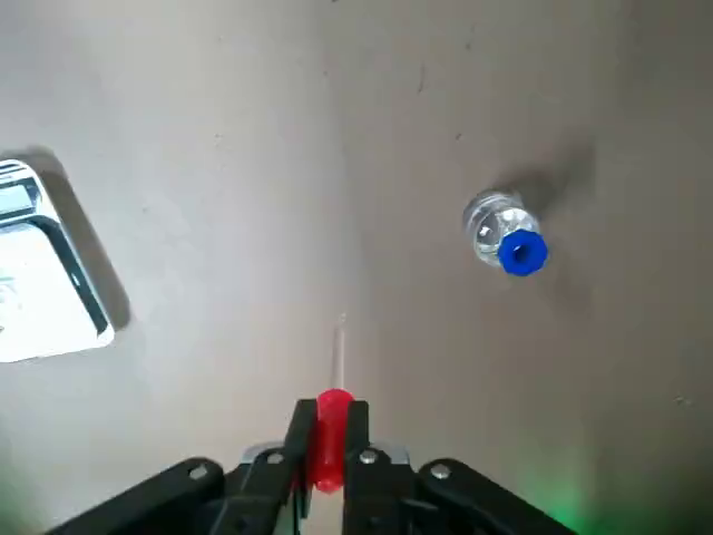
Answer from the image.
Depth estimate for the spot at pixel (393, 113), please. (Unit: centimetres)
around 38.9 centimetres
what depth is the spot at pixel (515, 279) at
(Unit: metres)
around 0.448 metres
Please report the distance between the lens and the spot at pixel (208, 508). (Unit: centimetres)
around 9.3 centimetres
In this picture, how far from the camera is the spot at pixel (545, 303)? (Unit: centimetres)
around 45.7 centimetres
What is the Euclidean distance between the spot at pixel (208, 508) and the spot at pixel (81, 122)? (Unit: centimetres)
around 42.5 centimetres
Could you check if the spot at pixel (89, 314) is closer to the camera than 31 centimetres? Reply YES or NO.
NO
